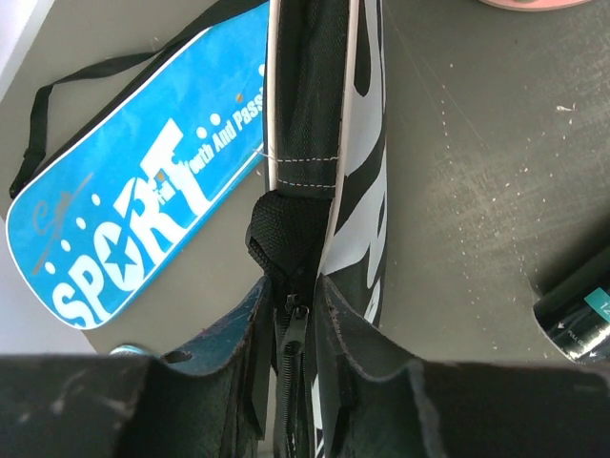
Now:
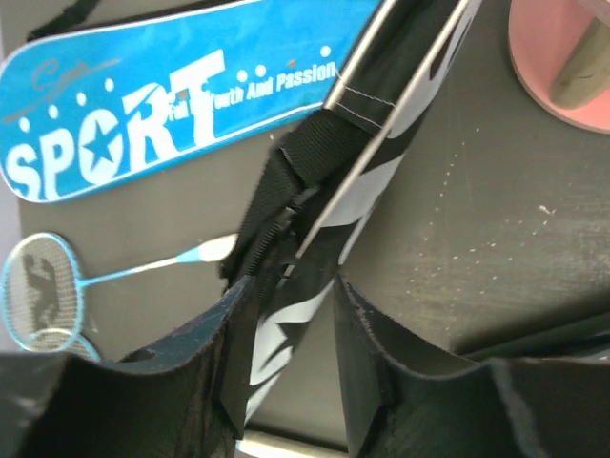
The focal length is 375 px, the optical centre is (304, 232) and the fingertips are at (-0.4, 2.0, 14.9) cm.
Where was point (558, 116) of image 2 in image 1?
[529, 10]
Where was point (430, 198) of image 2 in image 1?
[438, 155]
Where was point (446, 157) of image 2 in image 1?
[434, 108]
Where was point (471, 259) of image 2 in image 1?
[510, 193]
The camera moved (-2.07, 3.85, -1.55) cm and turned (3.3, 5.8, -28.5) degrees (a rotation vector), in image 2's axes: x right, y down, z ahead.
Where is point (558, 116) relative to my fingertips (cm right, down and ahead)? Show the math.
In image 1: (529, 10)
Lens distortion: small
Corrected for the turn = (529, 10) rotated by (-3.3, -5.8, 28.5) degrees = (543, 163)
Disparity in y = 163 - 116 = 47 px
Pixels from centre = 163 - 232 = -69 px
Depth = (focal length * move down - pixels from centre * move ahead) / disparity = (375 * 3.85 - (-69) * (-1.55)) / 47 = (1443.75 - 106.95) / 47 = 1336.8 / 47 = 28.4 cm
Right of the camera ≈ 19.5 cm
Down from the camera ≈ -8.8 cm
From the fingertips = (right, down, depth) - fingertips = (19.5, -8.8, 28.4) - (-0.4, 2.0, 14.9) = (19.9, -10.8, 13.5) cm
If I closed now, would that point be between the fingertips? no
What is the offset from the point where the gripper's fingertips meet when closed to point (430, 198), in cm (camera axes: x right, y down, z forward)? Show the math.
In image 1: (438, 155)
Lens distortion: small
Corrected for the turn = (438, 155) rotated by (-3.3, -5.8, 28.5) degrees = (412, 240)
Disparity in y = 240 - 198 = 42 px
Pixels from centre = 240 - 232 = 8 px
Depth = (focal length * move down - pixels from centre * move ahead) / disparity = (375 * 3.85 - 8 * (-1.55)) / 42 = (1443.75 - (-12.4)) / 42 = 1456.15 / 42 = 34.7 cm
Right of the camera = (x - centre x) * depth / focal length = (430 - 304) * 34.7 / 375 = 11.7 cm
Down from the camera = (y - centre y) * depth / focal length = (198 - 232) * 34.7 / 375 = -3.1 cm
From the fingertips = (right, down, depth) - fingertips = (11.7, -3.1, 34.7) - (-0.4, 2.0, 14.9) = (12.1, -5.1, 19.8) cm
If I closed now, would that point be between the fingertips? no
